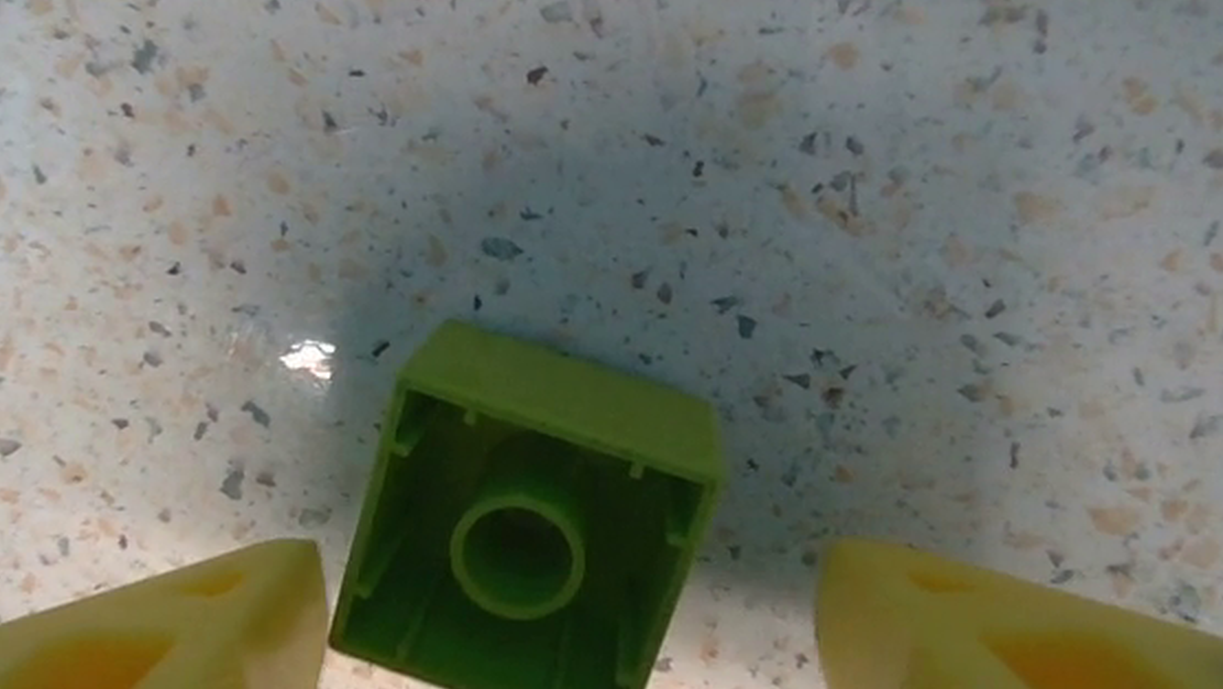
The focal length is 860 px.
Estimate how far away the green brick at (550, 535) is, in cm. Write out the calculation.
Actual size ≈ 3.1 cm
Edges: (373, 474), (683, 581)
Size in the image = √((683 - 373)² + (581 - 474)²) = 328 px
Distance = focal length · actual size / size in the image = 860 · 3.1 / 328 = 8.1 cm
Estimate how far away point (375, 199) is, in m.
0.101
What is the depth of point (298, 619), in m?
0.084
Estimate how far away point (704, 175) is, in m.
0.095
